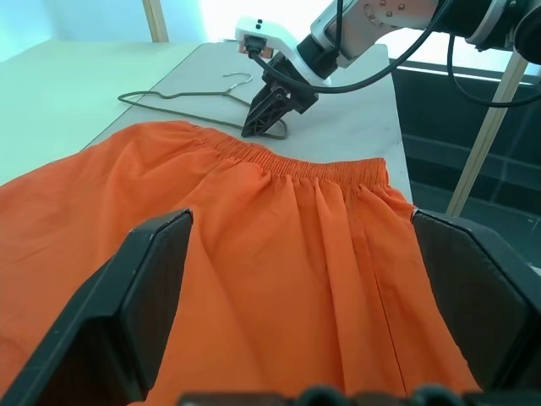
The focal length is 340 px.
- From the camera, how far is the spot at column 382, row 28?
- It's about 33.0cm away.
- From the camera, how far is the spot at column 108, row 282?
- It's about 6.5cm away.
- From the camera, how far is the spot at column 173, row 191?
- It's about 31.5cm away.
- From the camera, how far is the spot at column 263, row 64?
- It's about 36.4cm away.
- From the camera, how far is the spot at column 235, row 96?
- It's about 51.2cm away.
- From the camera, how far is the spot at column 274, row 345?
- It's about 19.5cm away.
